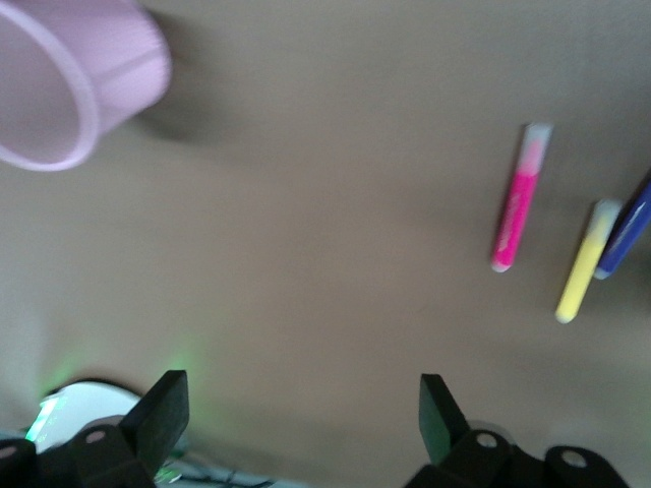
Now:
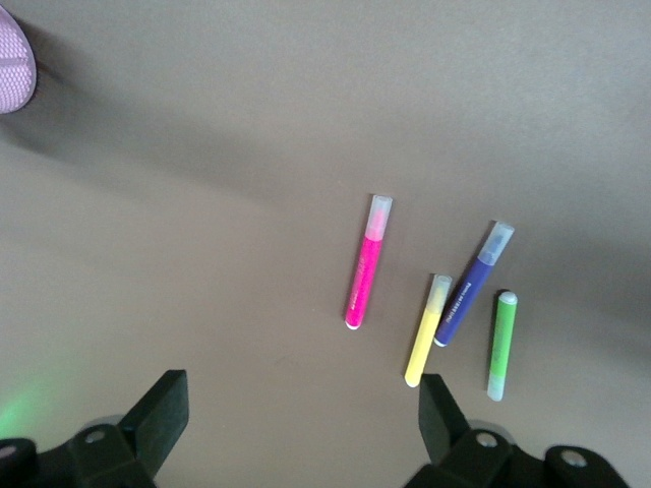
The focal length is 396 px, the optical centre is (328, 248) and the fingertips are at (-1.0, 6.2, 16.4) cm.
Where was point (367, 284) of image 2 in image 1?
[519, 224]
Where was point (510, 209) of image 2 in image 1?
out of view
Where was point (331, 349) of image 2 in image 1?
[476, 294]
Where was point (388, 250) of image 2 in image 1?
[544, 182]
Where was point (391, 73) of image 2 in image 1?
out of view
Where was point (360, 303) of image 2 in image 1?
[510, 244]
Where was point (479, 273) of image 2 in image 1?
out of view
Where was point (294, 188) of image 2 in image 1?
[436, 132]
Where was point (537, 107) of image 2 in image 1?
out of view
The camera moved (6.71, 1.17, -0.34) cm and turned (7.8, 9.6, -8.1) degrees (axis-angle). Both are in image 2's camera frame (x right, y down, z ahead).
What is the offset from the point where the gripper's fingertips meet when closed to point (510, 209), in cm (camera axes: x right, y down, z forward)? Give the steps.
Match in image 1: out of view, so can't triangulate
Depth ~ 32.0 cm
Right of the camera = (x - centre x) * depth / focal length = (510 - 328) * 32.0 / 396 = 14.7 cm
Down from the camera = (y - centre y) * depth / focal length = (209 - 248) * 32.0 / 396 = -3.2 cm
Offset = (right, down, depth) - fingertips = (14.7, -3.2, 32.0) - (-1.0, 6.2, 16.4) = (15.7, -9.4, 15.6) cm
Between the fingers? no
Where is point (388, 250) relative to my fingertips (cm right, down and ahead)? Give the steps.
Match in image 1: (544, 182)
Lens distortion: small
Without the rotation = (544, 182) rotated by (-7.8, -9.6, 8.1) degrees = (466, 263)
Disparity in x = 466 - 388 = 78 px
Pixels from centre = 466 - 328 = 138 px
Depth = (focal length * move right - pixels from centre * move ahead) / disparity = (396 * 6.71 - 138 * (-0.34)) / 78 = (2657.16 - (-46.92)) / 78 = 2704.08 / 78 = 34.7 cm
Right of the camera = (x - centre x) * depth / focal length = (388 - 328) * 34.7 / 396 = 5.3 cm
Down from the camera = (y - centre y) * depth / focal length = (250 - 248) * 34.7 / 396 = 0.2 cm
Offset = (right, down, depth) - fingertips = (5.3, 0.2, 34.7) - (-1.0, 6.2, 16.4) = (6.3, -6.0, 18.3) cm
Between the fingers? no
